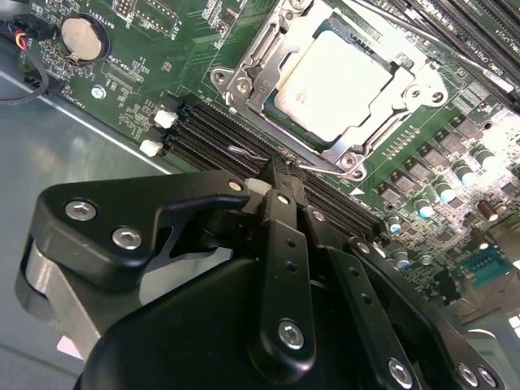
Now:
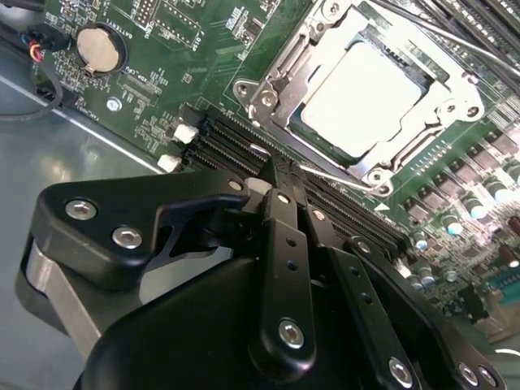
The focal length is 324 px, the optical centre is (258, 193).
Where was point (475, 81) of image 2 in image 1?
[437, 67]
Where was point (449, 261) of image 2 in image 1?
[424, 245]
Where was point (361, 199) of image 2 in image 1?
[336, 184]
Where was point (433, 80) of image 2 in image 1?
[398, 66]
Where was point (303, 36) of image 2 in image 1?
[273, 25]
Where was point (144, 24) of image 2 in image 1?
[125, 15]
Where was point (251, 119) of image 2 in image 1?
[228, 105]
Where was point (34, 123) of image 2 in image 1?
[21, 109]
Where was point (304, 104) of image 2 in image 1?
[277, 90]
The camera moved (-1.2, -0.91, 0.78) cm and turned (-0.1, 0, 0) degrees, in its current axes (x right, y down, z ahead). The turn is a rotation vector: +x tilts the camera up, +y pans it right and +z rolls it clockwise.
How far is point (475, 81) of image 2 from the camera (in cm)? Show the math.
Match in image 1: (437, 67)
Lens distortion: small
Corrected for the turn = (437, 67) rotated by (0.1, 0, 0) degrees = (437, 66)
Parallax in x = 437 − 475 = -38 px
Pixels from centre = 437 − 258 = 179 px
Depth = (focal length × move right − pixels from centre × move ahead) ÷ parallax = (324 × (-1.2) − 179 × 0.78) ÷ (-38) = (-388.8 − 139.62) ÷ (-38) = -528.42 ÷ (-38) = 13.9 cm
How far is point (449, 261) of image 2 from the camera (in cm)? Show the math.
Match in image 1: (424, 245)
Lens distortion: small
Corrected for the turn = (424, 245) rotated by (0.1, 0, 0) degrees = (424, 244)
Parallax in x = 424 − 449 = -25 px
Pixels from centre = 424 − 258 = 166 px
Depth = (focal length × move right − pixels from centre × move ahead) ÷ parallax = (324 × (-1.2) − 166 × 0.78) ÷ (-25) = (-388.8 − 129.48) ÷ (-25) = -518.28 ÷ (-25) = 20.7 cm
